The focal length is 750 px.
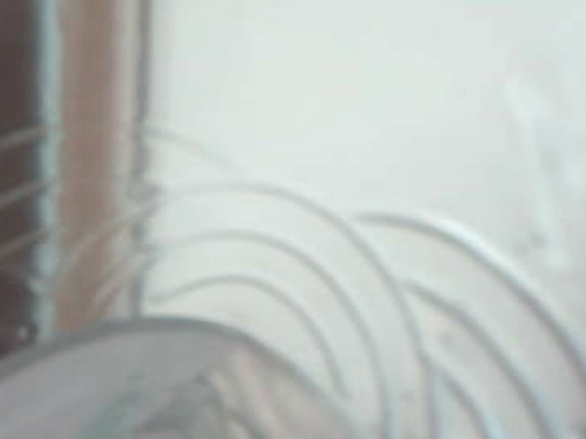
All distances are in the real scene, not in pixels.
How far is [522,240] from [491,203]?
1.2 cm

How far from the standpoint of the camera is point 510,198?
0.174 metres

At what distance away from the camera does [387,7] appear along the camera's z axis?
207 mm

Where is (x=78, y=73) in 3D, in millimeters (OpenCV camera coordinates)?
(-122, -83, 415)

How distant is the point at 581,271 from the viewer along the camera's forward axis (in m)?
0.160

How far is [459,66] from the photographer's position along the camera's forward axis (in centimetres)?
18.6

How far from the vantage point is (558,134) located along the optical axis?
0.164 m

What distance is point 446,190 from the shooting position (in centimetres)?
19.0

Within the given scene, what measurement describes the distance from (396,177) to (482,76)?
0.122 ft

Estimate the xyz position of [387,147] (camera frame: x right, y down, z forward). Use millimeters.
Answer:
(26, -20, 207)

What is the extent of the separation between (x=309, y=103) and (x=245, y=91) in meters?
0.041

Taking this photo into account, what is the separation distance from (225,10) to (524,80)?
0.142 metres

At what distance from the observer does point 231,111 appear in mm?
277

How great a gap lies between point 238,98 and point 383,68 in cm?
7.9

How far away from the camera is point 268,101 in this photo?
0.842 ft

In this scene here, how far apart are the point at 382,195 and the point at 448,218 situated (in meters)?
0.025

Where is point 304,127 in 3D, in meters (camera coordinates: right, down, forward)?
(0.004, -0.029, 0.239)

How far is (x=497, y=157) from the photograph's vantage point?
17.7 cm
